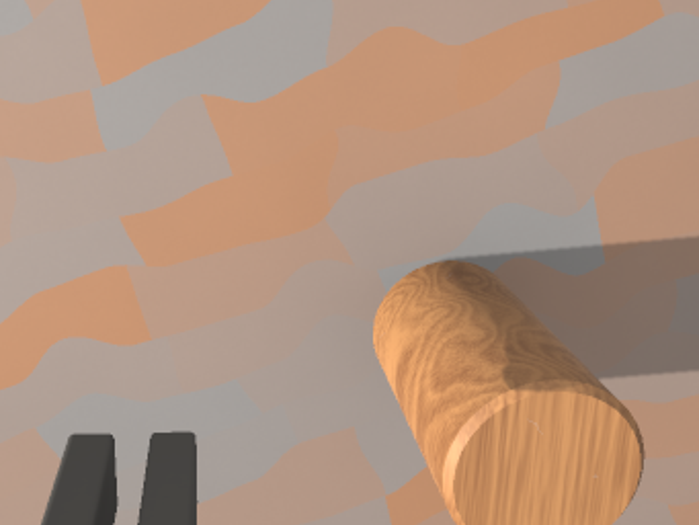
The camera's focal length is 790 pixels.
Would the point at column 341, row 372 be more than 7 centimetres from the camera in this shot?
yep

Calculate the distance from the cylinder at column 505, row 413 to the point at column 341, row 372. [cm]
Close to 5.5 centimetres.

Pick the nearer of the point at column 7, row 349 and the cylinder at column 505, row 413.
Going with the cylinder at column 505, row 413.

